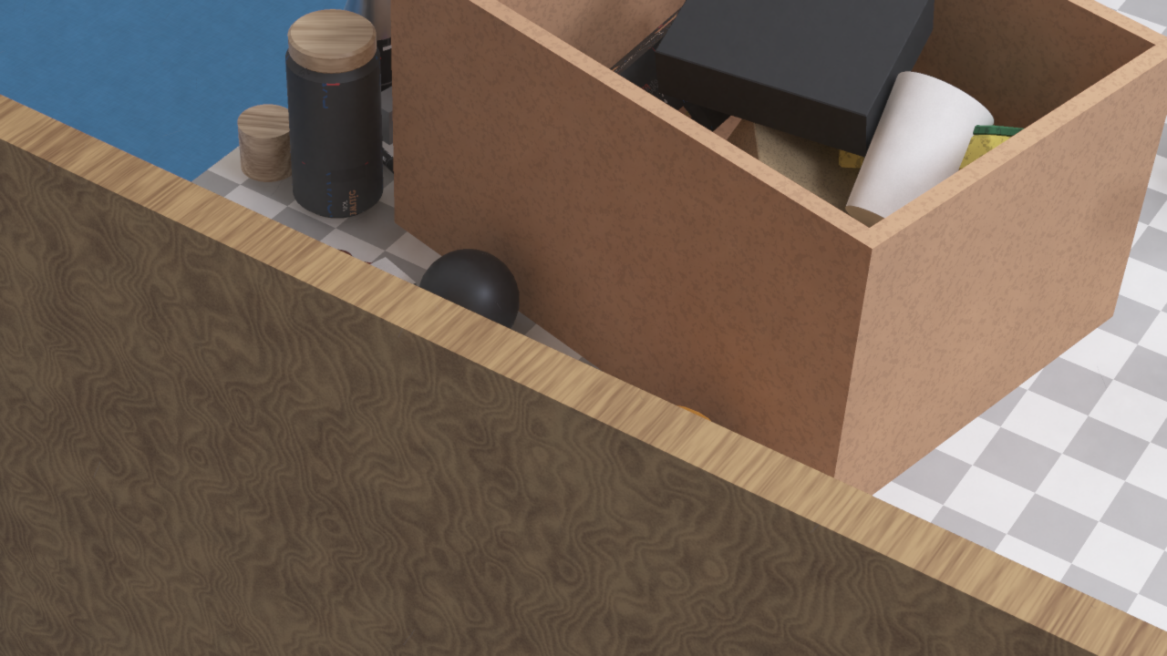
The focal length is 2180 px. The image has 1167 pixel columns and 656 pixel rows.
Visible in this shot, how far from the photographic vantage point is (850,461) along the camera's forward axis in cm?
129.9

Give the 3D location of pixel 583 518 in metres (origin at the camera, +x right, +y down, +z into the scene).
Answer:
(0.000, 0.063, 0.717)

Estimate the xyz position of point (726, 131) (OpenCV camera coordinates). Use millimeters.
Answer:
(106, -146, 1626)

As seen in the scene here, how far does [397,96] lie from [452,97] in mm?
62

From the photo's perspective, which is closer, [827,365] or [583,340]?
[827,365]

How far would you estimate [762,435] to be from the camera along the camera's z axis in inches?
52.26

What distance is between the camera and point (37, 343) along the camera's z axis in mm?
845

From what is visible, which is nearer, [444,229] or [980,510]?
[980,510]

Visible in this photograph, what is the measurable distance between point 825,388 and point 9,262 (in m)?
0.57

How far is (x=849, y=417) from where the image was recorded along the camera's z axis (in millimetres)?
1267

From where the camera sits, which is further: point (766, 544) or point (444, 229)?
point (444, 229)

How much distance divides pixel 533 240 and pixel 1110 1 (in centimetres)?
63.5

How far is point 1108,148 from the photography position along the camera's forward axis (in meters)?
1.34

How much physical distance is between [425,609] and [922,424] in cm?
61.3

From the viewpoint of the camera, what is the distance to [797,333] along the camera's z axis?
1259 mm

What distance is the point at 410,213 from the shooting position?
4.957 feet

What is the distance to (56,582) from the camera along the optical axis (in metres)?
0.95
